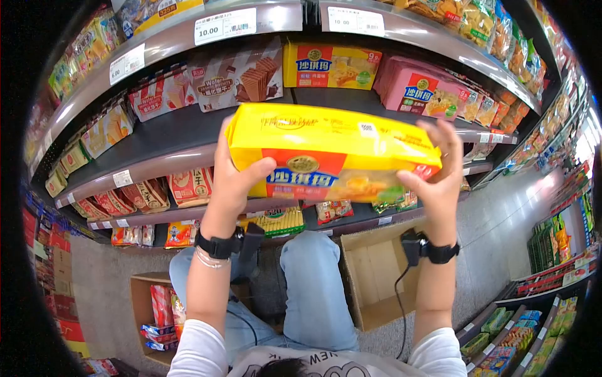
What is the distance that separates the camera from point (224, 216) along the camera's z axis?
219 millimetres

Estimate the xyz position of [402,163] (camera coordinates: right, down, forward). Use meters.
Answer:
(0.097, -0.028, 0.198)

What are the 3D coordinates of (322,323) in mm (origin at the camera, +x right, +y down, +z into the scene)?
(20, 342, 404)

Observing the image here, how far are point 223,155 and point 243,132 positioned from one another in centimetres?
5.9

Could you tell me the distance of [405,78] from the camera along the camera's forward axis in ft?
1.164

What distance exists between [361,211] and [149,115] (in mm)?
973

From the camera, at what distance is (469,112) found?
45.6cm

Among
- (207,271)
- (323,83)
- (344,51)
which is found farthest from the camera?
(323,83)

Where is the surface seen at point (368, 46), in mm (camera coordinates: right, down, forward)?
(130, -340, 358)

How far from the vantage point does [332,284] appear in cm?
44.6

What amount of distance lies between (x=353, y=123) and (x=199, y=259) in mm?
274

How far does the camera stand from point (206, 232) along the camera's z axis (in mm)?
228

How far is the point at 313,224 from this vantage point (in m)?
0.895

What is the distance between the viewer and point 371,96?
1.572 ft

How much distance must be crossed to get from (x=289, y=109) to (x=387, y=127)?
4.23 inches

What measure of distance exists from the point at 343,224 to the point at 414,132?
76.1 cm

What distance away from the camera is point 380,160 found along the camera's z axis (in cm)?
19.1

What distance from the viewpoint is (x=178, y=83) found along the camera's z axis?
1.130ft

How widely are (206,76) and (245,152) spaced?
0.959ft

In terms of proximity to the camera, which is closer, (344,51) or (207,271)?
(207,271)

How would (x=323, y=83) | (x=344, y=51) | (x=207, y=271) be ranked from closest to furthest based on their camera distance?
(x=207, y=271)
(x=344, y=51)
(x=323, y=83)
